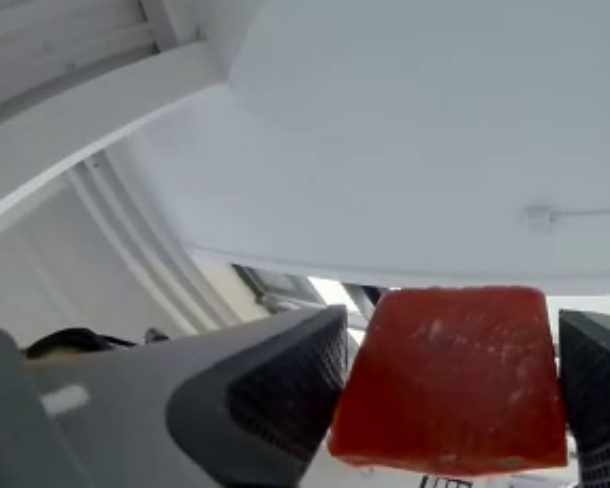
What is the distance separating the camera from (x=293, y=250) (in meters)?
2.01

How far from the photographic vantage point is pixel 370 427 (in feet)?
0.25

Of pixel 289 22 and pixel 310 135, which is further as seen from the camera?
pixel 310 135

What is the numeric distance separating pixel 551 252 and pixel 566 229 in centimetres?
12.5

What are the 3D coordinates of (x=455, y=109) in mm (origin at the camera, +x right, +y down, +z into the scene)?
(398, -369, 772)

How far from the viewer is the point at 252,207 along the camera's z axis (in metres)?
1.98

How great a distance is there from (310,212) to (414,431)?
1.55m

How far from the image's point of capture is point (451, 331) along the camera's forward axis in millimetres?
90

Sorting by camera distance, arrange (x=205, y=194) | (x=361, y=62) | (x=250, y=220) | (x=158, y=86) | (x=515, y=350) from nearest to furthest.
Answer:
(x=515, y=350)
(x=361, y=62)
(x=158, y=86)
(x=250, y=220)
(x=205, y=194)

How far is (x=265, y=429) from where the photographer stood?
6.8 centimetres

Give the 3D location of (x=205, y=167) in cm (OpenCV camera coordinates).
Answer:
(-61.6, -43.7, 206.0)

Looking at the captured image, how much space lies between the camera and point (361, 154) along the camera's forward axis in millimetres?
1134

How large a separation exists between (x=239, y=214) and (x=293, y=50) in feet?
4.15

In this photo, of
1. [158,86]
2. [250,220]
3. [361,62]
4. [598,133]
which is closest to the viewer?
[598,133]

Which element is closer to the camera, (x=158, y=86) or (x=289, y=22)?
(x=289, y=22)

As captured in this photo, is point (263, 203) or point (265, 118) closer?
point (265, 118)

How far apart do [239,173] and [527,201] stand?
1.45m

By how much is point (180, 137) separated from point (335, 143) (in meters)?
1.28

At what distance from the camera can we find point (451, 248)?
116.9 centimetres

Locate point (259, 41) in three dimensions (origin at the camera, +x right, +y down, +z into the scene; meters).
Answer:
(-0.222, -0.720, 1.111)

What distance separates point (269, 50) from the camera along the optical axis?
3.612 feet

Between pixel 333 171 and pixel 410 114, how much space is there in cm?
46.8

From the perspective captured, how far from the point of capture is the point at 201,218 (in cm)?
271.0
